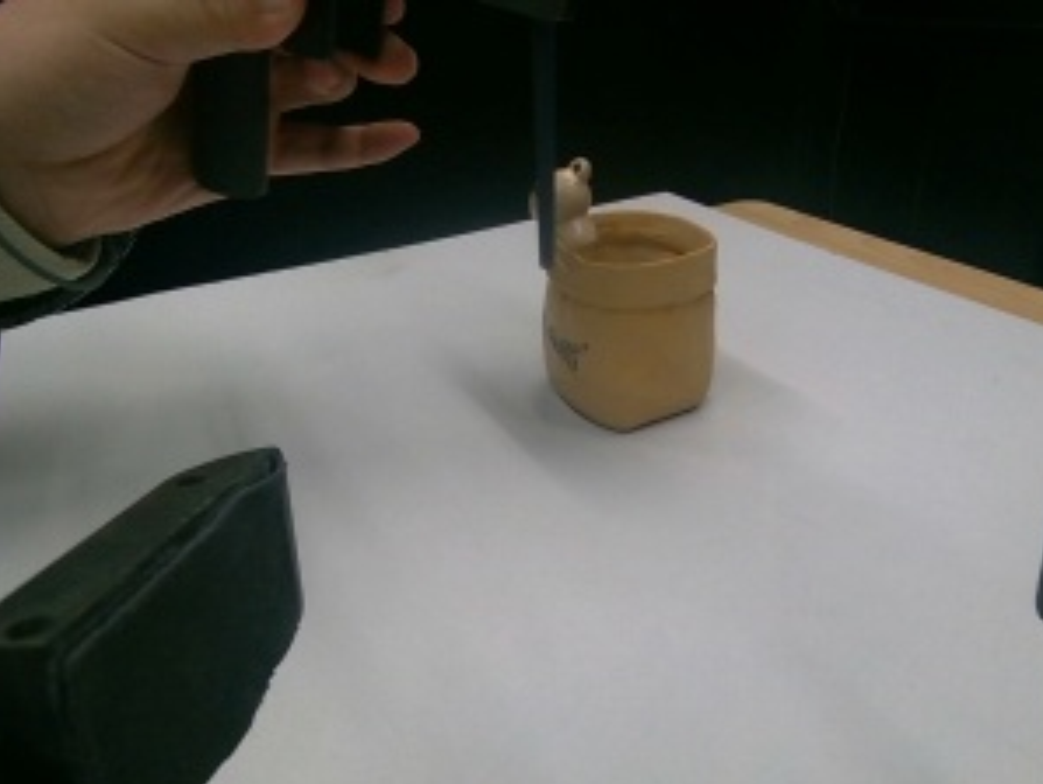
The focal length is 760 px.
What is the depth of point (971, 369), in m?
0.375
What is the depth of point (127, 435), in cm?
34.6
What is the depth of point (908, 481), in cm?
29.7
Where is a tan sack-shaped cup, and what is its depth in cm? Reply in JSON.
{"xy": [628, 323], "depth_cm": 30.9}
